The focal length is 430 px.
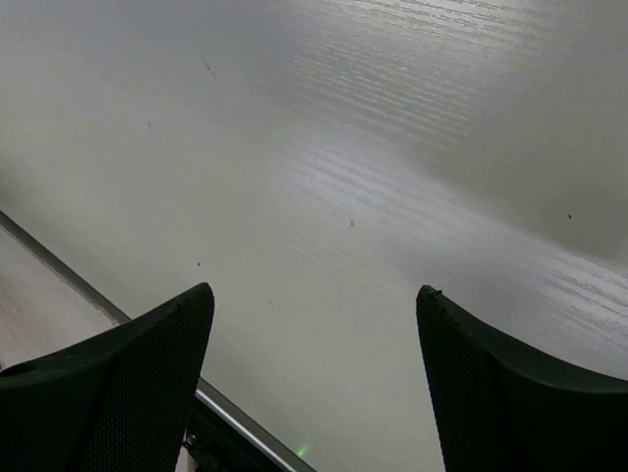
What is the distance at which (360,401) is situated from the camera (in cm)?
25.2

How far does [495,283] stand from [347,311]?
0.274 feet

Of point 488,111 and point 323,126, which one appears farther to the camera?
point 323,126

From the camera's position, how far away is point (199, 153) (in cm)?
26.3

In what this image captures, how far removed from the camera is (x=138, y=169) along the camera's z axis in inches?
12.12

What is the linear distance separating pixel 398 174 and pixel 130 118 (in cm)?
19.8

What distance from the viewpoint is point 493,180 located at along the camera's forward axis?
6.48 inches

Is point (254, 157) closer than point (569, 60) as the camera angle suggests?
No

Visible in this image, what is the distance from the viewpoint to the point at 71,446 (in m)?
0.071

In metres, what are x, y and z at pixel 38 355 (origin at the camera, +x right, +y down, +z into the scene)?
(-0.378, 0.164, 0.597)

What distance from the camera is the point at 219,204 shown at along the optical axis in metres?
0.268

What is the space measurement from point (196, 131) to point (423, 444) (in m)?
0.221

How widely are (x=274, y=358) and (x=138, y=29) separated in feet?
0.728

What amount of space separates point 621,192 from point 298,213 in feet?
0.476

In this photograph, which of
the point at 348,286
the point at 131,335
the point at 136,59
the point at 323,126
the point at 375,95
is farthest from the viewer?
the point at 136,59

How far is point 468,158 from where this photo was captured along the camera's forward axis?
0.168 meters

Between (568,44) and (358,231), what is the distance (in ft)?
0.376

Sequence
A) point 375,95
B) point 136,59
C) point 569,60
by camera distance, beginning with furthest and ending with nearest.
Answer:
point 136,59
point 375,95
point 569,60

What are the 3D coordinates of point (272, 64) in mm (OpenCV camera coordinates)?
(-20, -83, 209)

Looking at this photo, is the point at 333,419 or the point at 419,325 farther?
the point at 333,419

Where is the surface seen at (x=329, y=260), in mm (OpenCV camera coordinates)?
(9, 13, 229)

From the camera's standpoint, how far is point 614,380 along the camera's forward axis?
0.236 ft

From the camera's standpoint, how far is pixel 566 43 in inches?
5.37
